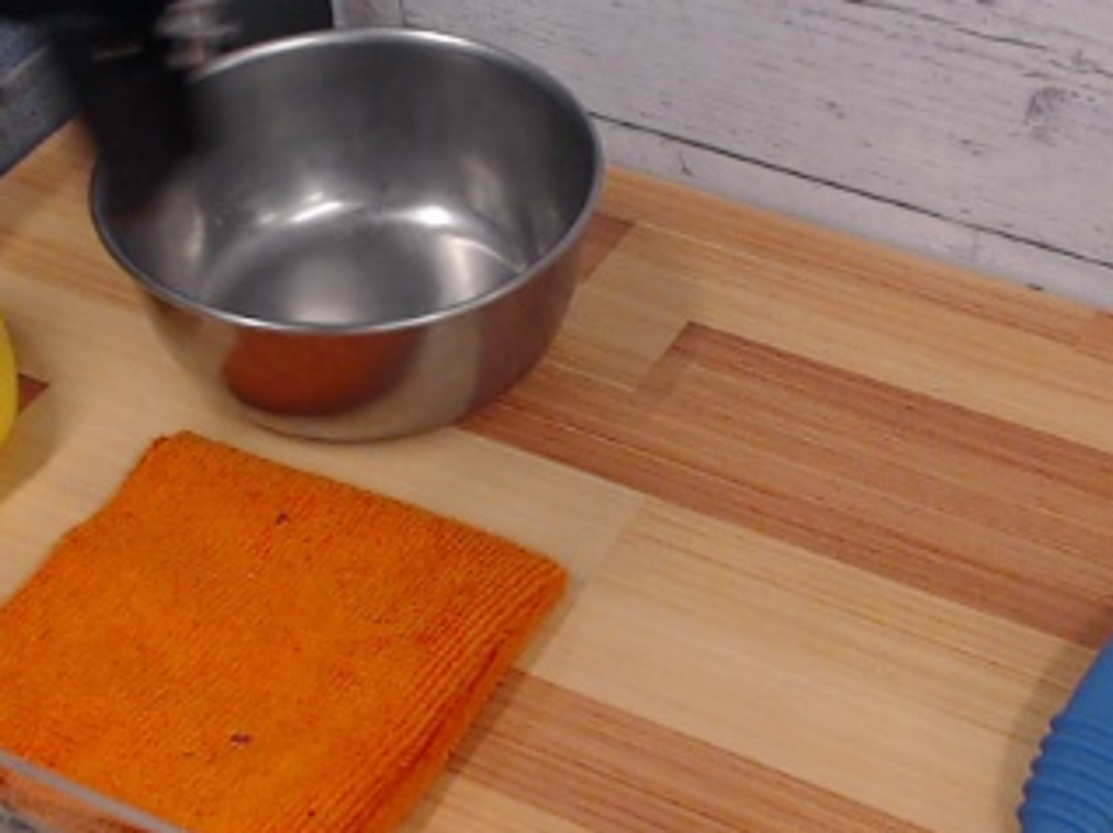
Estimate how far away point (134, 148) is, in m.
0.400
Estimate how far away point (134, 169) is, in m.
0.404
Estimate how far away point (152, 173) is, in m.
0.408
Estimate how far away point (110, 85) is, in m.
0.386
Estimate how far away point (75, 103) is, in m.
0.393
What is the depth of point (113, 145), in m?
0.399
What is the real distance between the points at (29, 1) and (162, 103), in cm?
3.1
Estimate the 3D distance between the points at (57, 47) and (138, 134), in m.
0.022
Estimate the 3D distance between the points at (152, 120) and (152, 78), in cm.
1.8
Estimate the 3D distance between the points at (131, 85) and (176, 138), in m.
0.030
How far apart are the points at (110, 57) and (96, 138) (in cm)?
2.2
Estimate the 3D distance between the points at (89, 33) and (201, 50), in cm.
3.2
